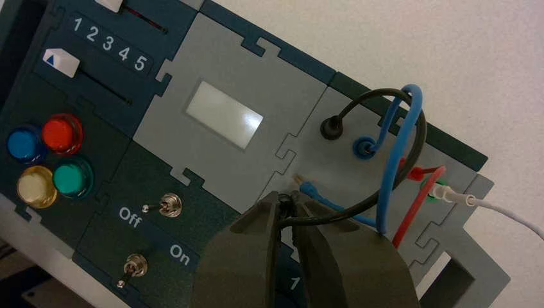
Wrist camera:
Now find how far the item @ (364, 147) is from the pale display @ (225, 115). Tell me briefly.

Looks like 9.1 centimetres.

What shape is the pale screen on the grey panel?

The screen is a rectangle.

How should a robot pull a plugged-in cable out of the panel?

It should grip the plug itself rather than the wire and pull it straight out of its socket.

How far off is the item @ (364, 147) from whoever took this picture? Tell me briefly.

Its depth is about 16.4 centimetres.

the pale display @ (225, 115) how wide
Tell me briefly.

Approximately 2.5 centimetres.

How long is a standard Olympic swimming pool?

50 metres

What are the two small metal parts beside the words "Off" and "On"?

They are toggle switches.

